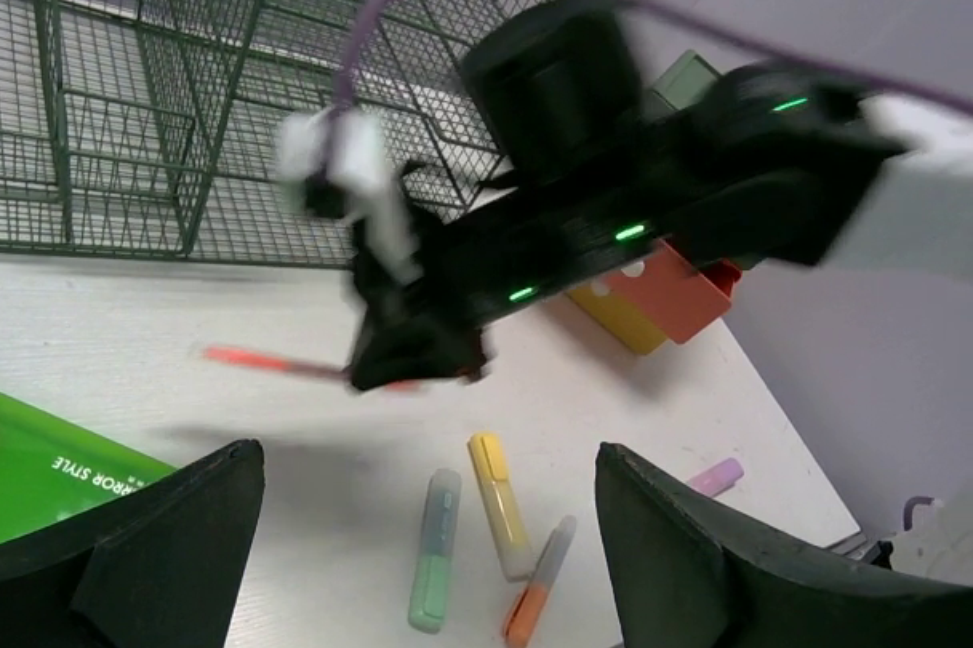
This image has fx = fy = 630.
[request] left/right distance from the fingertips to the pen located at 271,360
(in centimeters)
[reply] 13.0 centimeters left, approximately.
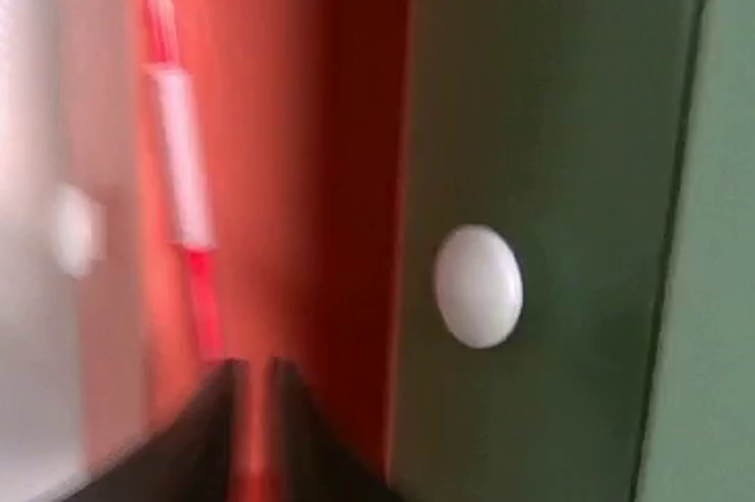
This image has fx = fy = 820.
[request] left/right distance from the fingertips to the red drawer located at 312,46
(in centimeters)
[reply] 1.2 centimeters right, approximately.
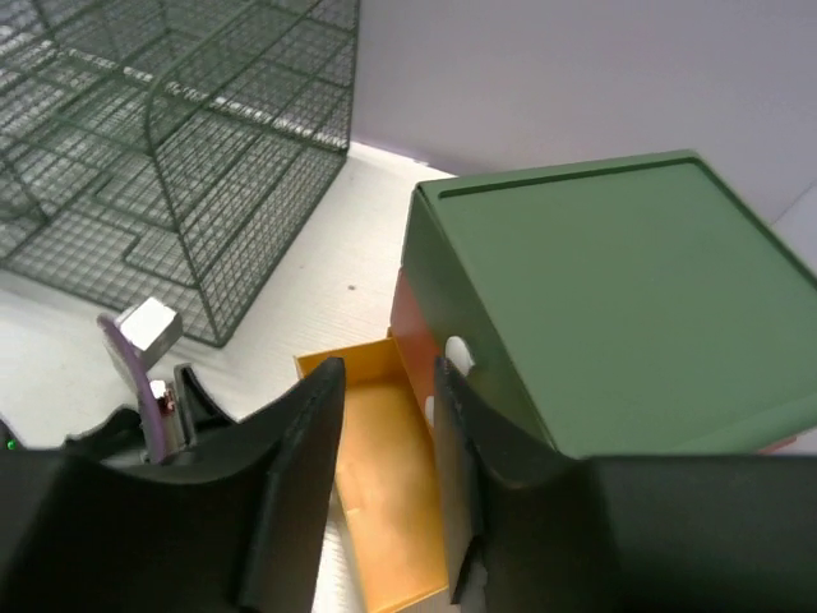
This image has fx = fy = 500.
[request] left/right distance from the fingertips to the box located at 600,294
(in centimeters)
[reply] 10.0 centimeters right, approximately.
